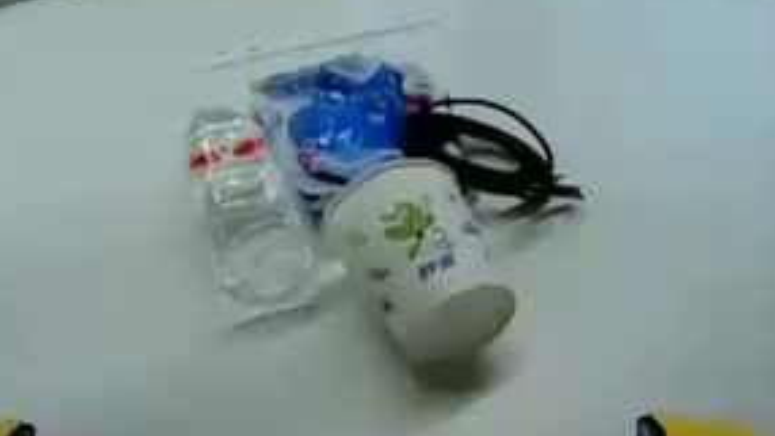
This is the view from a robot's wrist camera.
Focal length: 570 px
Query: Going straight to the paper cup at (x=407, y=236) from the bottle at (x=261, y=242), does the wrist move toward the image's right or left side?
Result: right
Query: Suppose someone at the camera is told the paper cup at (x=407, y=236) is leftward of the bottle at (x=261, y=242). Were they told the truth?
Result: no
